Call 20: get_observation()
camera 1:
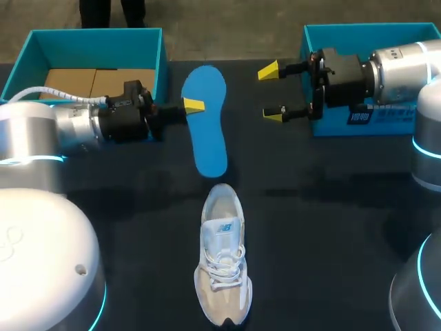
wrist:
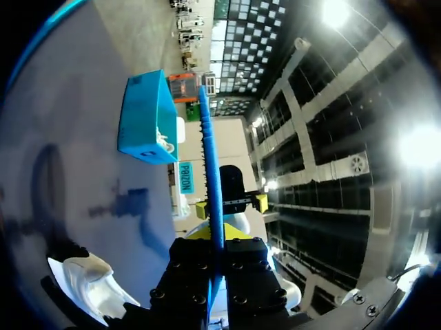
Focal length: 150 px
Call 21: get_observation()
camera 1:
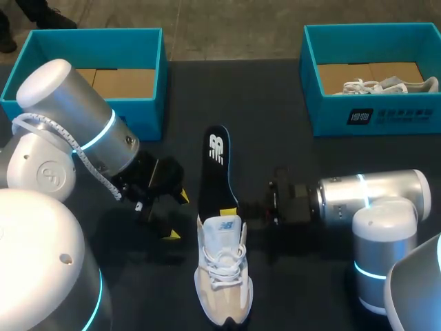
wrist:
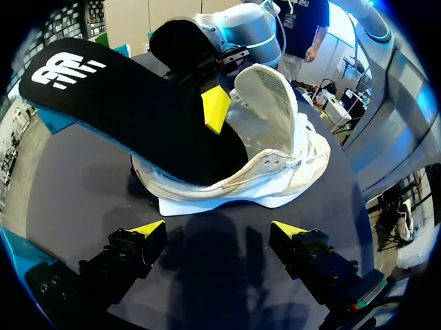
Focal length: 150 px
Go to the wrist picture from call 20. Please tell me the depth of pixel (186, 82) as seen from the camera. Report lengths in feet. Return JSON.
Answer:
{"value_ft": 10}
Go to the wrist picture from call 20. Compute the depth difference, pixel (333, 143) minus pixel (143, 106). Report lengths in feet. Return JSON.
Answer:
{"value_ft": 12}
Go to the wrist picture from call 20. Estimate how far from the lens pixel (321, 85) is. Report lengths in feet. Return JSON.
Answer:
{"value_ft": 12}
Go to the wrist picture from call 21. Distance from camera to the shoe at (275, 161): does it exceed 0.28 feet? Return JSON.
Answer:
{"value": true}
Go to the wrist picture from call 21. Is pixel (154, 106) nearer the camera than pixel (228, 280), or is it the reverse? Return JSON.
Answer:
{"value": "pixel (154, 106)"}
